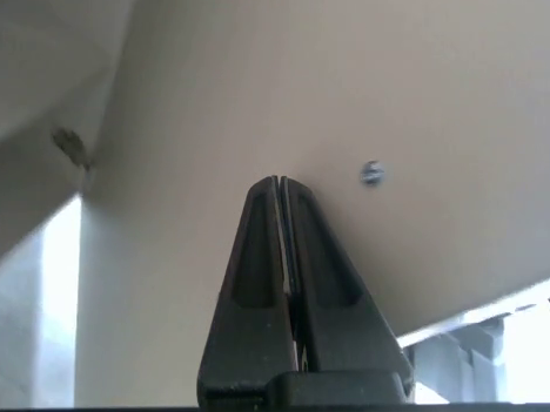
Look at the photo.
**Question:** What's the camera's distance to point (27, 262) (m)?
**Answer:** Roughly 0.635 m from the viewpoint.

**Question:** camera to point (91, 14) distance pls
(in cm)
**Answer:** Approximately 39.5 cm.

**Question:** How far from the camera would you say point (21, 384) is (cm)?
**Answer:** That's 55.5 cm.

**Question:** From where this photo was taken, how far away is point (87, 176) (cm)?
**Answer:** It's about 52.0 cm away.

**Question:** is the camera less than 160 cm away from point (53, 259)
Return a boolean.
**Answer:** true

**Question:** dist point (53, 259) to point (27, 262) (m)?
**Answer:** Straight line: 0.041 m.

